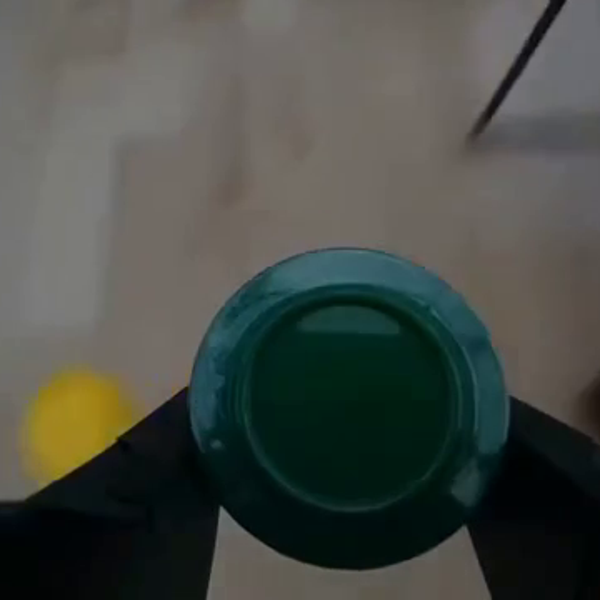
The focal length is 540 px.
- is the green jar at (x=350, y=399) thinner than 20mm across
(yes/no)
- No
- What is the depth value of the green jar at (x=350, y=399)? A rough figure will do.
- 7cm
